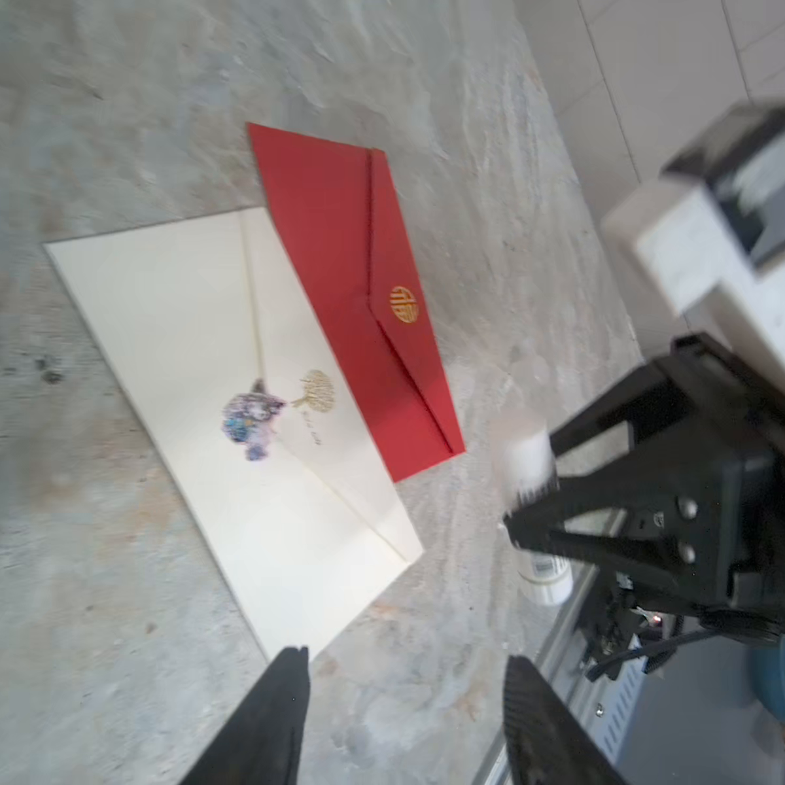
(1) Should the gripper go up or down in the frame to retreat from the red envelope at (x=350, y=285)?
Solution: down
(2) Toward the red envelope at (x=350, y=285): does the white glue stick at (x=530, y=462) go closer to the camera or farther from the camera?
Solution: farther
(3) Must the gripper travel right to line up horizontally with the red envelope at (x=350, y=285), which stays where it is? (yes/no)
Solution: no
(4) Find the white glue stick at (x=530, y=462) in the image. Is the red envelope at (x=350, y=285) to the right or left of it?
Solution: left
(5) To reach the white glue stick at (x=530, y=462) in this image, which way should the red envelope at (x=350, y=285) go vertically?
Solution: down
